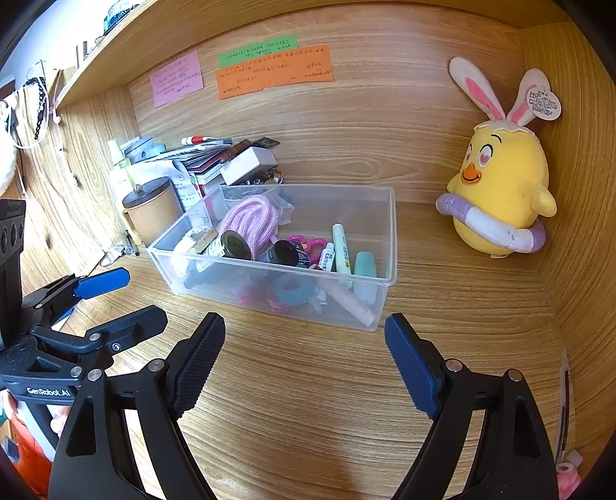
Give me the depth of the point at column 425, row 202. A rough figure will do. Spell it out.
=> Thirty-seven centimetres.
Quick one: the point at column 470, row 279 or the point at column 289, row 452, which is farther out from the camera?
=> The point at column 470, row 279.
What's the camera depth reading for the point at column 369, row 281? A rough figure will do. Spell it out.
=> Sixteen centimetres.
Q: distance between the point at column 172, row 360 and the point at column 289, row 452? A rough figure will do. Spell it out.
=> Thirteen centimetres.
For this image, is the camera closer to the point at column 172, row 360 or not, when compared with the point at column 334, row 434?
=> Yep.
